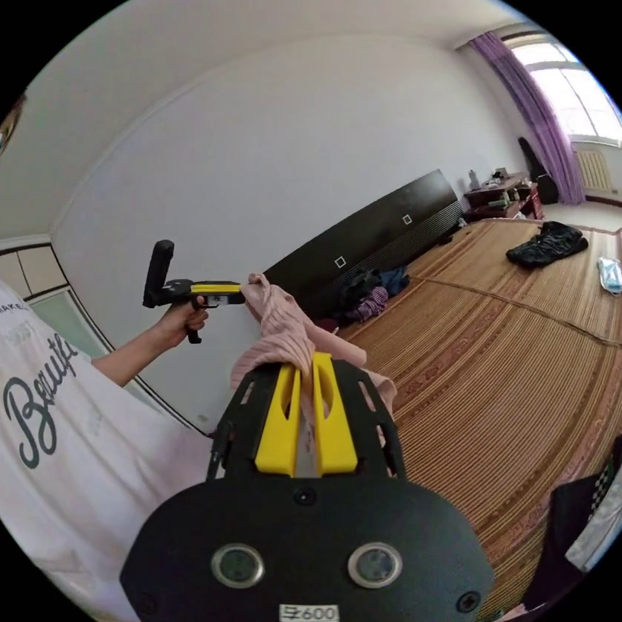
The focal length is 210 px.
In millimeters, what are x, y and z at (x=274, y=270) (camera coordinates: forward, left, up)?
(1341, 233, 265)

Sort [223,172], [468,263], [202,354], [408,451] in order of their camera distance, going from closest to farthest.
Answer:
1. [408,451]
2. [468,263]
3. [223,172]
4. [202,354]

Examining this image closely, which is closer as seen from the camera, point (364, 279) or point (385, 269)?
point (364, 279)

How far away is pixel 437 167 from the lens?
53.20 inches

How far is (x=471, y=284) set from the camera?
0.78 m

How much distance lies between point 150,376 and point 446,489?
2.02 meters

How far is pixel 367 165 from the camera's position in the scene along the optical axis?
1273mm

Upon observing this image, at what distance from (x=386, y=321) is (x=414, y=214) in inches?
37.85

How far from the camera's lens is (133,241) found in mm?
1130

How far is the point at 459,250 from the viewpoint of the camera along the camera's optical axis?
42.89 inches

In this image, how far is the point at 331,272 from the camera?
4.498 ft

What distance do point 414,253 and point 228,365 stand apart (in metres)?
1.64

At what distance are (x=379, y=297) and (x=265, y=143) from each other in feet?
4.03

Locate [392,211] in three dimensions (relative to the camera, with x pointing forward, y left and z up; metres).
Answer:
(1.357, -0.581, 0.715)

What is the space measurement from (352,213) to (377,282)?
1.747ft

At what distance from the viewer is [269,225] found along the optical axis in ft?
4.21

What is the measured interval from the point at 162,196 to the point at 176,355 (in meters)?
1.17

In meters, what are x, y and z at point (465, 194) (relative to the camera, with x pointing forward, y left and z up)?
(1.461, -1.406, 1.090)

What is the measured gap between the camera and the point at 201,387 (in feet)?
5.00

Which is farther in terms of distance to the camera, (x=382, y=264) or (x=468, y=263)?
(x=382, y=264)

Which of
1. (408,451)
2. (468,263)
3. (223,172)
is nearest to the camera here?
(408,451)

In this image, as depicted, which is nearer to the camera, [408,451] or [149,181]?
[408,451]

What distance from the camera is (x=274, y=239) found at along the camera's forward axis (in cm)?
131.4
